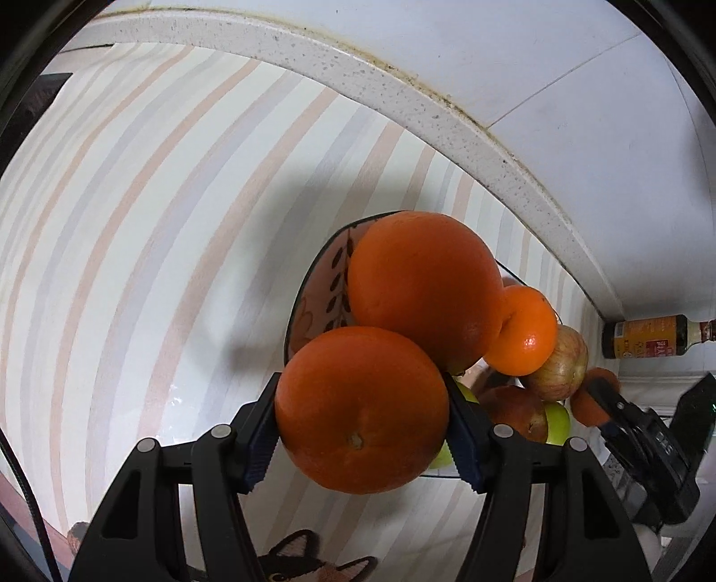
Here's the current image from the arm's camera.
Of the point at [574, 223] and the striped cloth at [156, 268], the one farther from the camera is the point at [574, 223].
From the lens, the green apple at [557, 423] is about 163 mm away.
The depth of the patterned fruit plate at [322, 286] is 141 mm.
The camera depth at the speckled counter ledge at [447, 120] is 179 mm.
In this image, the depth of the red-yellow apple at [559, 365] is roughly 156 mm.
Of the two, the point at [355, 508] and the point at [369, 421], the farther is the point at [355, 508].
In camera coordinates, the point at [238, 279] has a depth of 145 mm.
The distance between the camera and the point at [515, 388] comes out to 162 mm.
